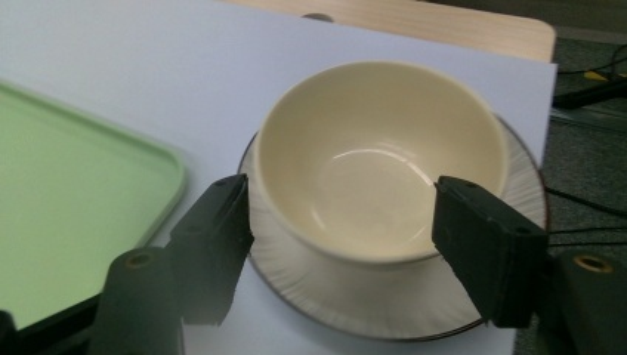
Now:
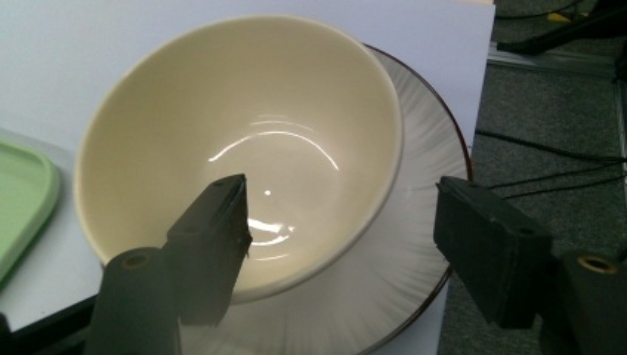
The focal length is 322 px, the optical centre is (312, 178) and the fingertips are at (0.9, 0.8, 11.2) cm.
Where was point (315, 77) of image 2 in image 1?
[421, 112]
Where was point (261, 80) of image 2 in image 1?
[374, 111]
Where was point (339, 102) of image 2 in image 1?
[439, 133]
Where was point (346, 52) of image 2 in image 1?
[454, 95]
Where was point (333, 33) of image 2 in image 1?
[446, 80]
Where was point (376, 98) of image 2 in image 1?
[477, 132]
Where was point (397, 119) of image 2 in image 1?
[501, 152]
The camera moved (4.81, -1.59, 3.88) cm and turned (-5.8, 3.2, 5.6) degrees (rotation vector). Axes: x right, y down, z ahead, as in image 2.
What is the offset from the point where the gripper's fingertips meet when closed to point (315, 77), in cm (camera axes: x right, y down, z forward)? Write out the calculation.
In image 1: (421, 112)
Lens distortion: small
Without the rotation = (421, 112) rotated by (5.8, -3.2, -5.6) degrees = (395, 69)
Shift in x = 395 - 315 = 80 px
Pixels from centre = 395 - 312 = 83 px
Depth = (focal length × move right - pixels from centre × move ahead) / shift = (322 × 4.81 - 83 × 3.88) / 80 = (1548.82 - 322.04) / 80 = 1226.78 / 80 = 15.3 cm
Right of the camera = (x - centre x) × depth / focal length = (315 - 312) × 15.3 / 322 = 0.1 cm
Down from the camera = (y - centre y) × depth / focal length = (77 - 178) × 15.3 / 322 = -4.8 cm
From the fingertips = (right, down, depth) - fingertips = (0.1, -4.8, 15.3) - (0.9, 0.8, 11.2) = (-0.8, -5.6, 4.1) cm
Would closing now pinch that exact spot? no
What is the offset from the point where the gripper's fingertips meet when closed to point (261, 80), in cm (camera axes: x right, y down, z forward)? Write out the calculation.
In image 1: (374, 111)
Lens distortion: small
Without the rotation = (374, 111) rotated by (5.8, -3.2, -5.6) degrees = (348, 72)
Shift in x = 348 - 261 = 87 px
Pixels from centre = 348 - 312 = 36 px
Depth = (focal length × move right - pixels from centre × move ahead) / shift = (322 × 4.81 - 36 × 3.88) / 87 = (1548.82 - 139.68) / 87 = 1409.14 / 87 = 16.2 cm
Right of the camera = (x - centre x) × depth / focal length = (261 - 312) × 16.2 / 322 = -2.6 cm
Down from the camera = (y - centre y) × depth / focal length = (80 - 178) × 16.2 / 322 = -4.9 cm
From the fingertips = (right, down, depth) - fingertips = (-2.6, -4.9, 16.2) - (0.9, 0.8, 11.2) = (-3.5, -5.7, 5.0) cm
Would closing now pinch that exact spot? no
